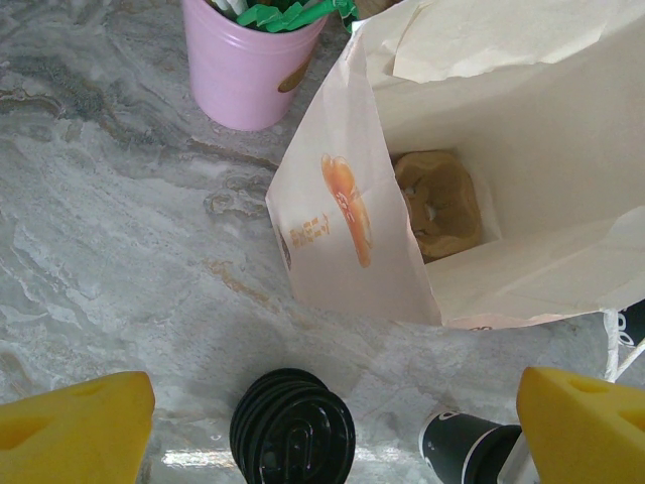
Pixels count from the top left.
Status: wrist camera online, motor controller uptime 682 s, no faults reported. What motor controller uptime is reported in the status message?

The reported motor controller uptime is 682 s.

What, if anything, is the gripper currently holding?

Nothing

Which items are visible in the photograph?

A paper bag with a brown cardboard item inside, a pink container with green items in it, a stack of black lids, and dark cups are visible on a grey marbled surface.

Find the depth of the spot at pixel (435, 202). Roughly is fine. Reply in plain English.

I'd say 41 centimetres.

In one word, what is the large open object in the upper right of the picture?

Bag

